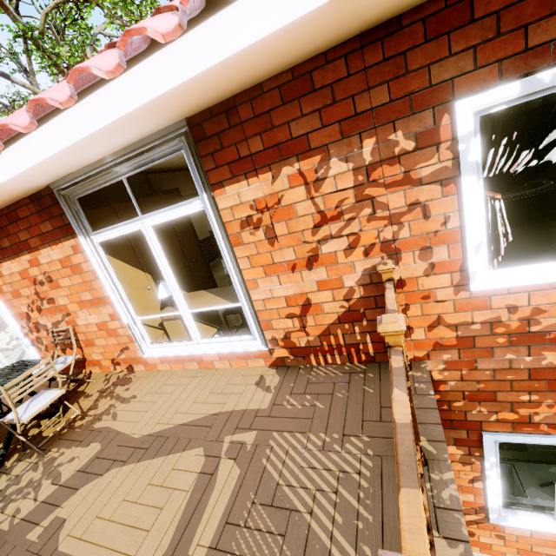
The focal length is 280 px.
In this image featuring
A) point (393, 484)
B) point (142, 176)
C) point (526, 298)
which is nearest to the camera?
point (393, 484)

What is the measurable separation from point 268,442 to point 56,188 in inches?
140

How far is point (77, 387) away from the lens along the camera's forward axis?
4266 millimetres

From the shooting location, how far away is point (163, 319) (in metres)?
3.85

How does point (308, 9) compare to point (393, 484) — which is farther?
point (393, 484)

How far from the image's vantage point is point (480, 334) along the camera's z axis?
7.91 ft

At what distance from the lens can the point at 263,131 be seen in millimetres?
2293

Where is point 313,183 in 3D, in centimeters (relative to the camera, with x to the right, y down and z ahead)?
(30, -79, 234)

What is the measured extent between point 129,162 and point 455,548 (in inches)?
147

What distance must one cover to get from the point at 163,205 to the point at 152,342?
2.32m

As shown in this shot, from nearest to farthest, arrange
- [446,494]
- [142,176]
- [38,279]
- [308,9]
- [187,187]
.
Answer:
[308,9]
[446,494]
[38,279]
[142,176]
[187,187]

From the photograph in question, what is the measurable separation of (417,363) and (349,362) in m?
0.65

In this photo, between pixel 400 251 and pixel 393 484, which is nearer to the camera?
pixel 393 484

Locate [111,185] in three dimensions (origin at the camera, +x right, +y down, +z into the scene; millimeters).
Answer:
(-2632, -1464, 4398)

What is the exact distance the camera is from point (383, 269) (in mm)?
2273

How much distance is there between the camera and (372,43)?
186 cm

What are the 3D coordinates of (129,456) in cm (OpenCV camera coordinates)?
(-142, 171, 266)

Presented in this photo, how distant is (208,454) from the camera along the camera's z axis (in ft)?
7.92

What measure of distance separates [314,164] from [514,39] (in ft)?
4.47

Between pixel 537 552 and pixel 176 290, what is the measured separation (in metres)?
5.18

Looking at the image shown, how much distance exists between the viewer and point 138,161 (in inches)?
109

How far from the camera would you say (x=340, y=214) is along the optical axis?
2.37 m
